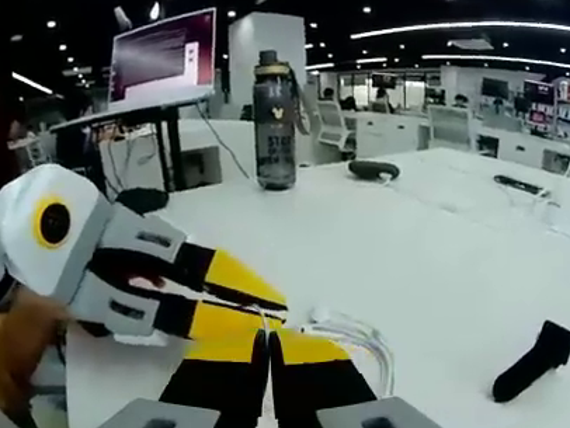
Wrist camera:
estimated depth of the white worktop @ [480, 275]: 10 inches.
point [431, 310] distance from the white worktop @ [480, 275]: 4 inches.
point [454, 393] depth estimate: 5 inches.
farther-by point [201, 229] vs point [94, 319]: 9 inches.
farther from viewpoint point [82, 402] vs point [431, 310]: Point [431, 310].
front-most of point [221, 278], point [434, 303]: Point [221, 278].
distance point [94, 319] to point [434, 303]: 10 inches.
